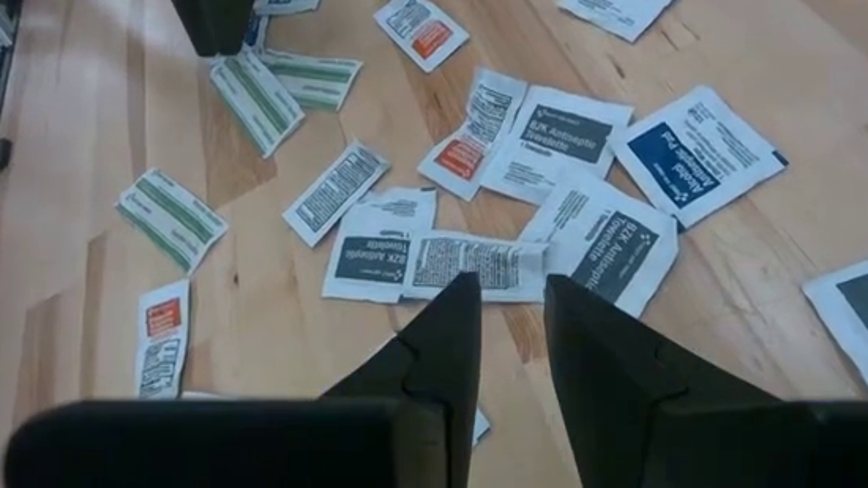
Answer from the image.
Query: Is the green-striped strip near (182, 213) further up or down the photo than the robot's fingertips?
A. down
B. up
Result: B. up
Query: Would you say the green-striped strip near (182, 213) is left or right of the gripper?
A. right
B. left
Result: B. left
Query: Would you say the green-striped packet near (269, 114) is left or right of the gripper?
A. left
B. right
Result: A. left
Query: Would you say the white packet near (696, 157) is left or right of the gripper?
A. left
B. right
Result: B. right
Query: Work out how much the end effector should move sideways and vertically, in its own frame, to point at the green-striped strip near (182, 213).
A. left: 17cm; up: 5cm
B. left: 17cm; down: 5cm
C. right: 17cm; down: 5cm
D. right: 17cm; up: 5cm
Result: B. left: 17cm; down: 5cm
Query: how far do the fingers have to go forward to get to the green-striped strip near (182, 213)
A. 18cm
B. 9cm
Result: A. 18cm
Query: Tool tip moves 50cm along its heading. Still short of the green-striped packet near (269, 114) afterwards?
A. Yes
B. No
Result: B. No
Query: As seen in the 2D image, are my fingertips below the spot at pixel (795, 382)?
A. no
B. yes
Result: A. no
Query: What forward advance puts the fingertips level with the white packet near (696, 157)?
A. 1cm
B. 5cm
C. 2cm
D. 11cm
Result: D. 11cm
